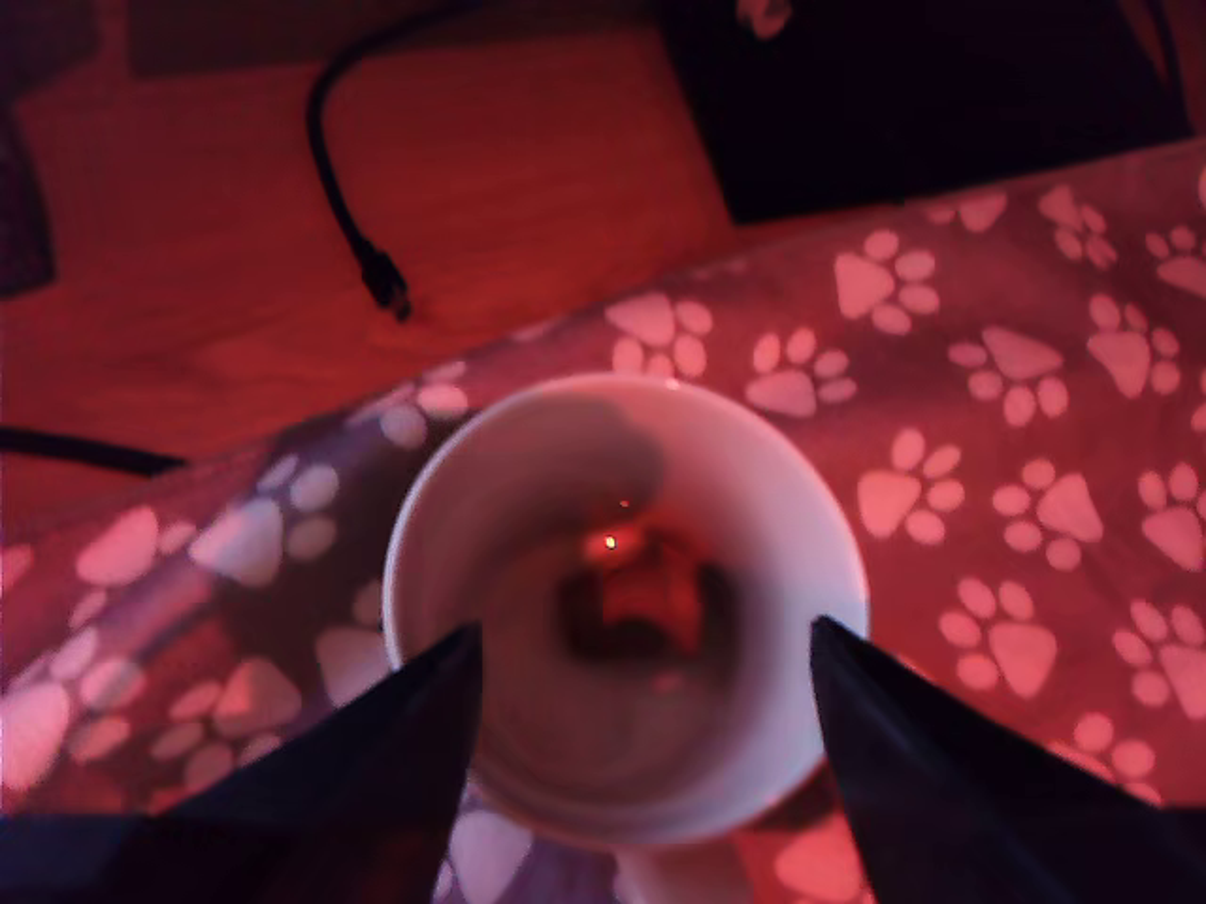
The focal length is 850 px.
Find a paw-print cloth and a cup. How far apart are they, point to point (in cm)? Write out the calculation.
Paw-print cloth: pixel (982, 358), depth ≈ 24.4 cm
Cup: pixel (637, 758), depth ≈ 19.2 cm
Difference in the image plane ≈ 13.9 cm
Depth difference = 24.4 − 19.2 = 5.2 cm
Total distance = √(difference in the image plane² + depth difference²) = √(13.9² + 5.2²) = 14.8 cm
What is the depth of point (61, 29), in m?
0.273
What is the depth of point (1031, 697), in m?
0.223
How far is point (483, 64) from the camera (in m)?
0.288
